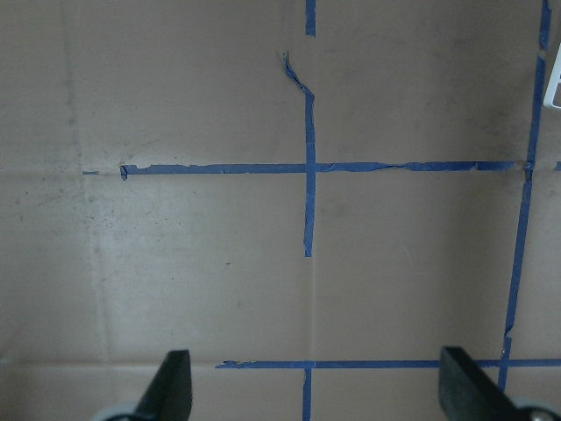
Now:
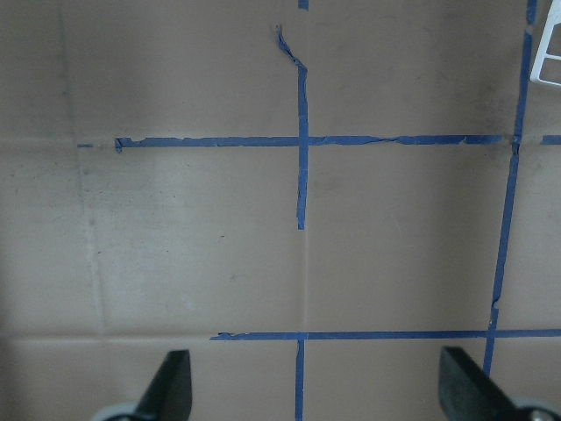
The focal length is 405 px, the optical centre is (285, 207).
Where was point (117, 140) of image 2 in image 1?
[122, 168]
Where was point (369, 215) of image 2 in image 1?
[378, 242]
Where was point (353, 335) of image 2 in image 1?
[362, 364]
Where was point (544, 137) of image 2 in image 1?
[558, 163]
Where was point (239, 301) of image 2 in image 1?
[245, 329]
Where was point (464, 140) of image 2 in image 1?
[475, 167]
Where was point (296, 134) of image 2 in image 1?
[303, 161]
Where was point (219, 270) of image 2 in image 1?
[225, 298]
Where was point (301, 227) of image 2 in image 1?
[308, 254]
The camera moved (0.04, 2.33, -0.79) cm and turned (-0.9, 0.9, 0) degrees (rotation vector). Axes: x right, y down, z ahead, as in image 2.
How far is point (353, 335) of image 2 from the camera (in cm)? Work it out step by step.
Match in image 1: (362, 364)
Lens distortion: small
Corrected for the turn = (362, 364) rotated by (0.9, -0.9, 0) degrees = (355, 356)
Shift in y = 356 - 335 = 21 px
Pixels from centre = 356 - 207 = 149 px
Depth = (focal length · move down - pixels from centre · move ahead) / shift = (405 · 2.33 - 149 · (-0.79)) / 21 = (943.65 - (-117.71)) / 21 = 1061.36 / 21 = 50.5 cm
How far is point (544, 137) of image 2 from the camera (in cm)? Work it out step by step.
Match in image 1: (558, 163)
Lens distortion: small
Corrected for the turn = (558, 163) rotated by (0.9, -0.9, 0) degrees = (549, 157)
Shift in y = 157 - 137 = 20 px
Pixels from centre = 157 - 207 = -50 px
Depth = (focal length · move down - pixels from centre · move ahead) / shift = (405 · 2.33 - (-50) · (-0.79)) / 20 = (943.65 - 39.5) / 20 = 904.15 / 20 = 45.2 cm
